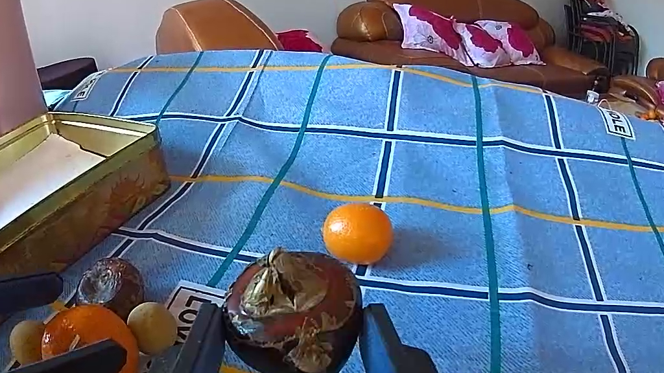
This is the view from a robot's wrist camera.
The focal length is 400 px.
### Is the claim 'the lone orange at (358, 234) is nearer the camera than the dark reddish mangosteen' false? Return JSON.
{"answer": "yes"}

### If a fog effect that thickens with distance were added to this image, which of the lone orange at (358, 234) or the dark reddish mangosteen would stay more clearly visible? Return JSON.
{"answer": "the dark reddish mangosteen"}

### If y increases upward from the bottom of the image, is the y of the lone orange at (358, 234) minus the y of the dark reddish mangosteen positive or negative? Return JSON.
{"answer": "positive"}

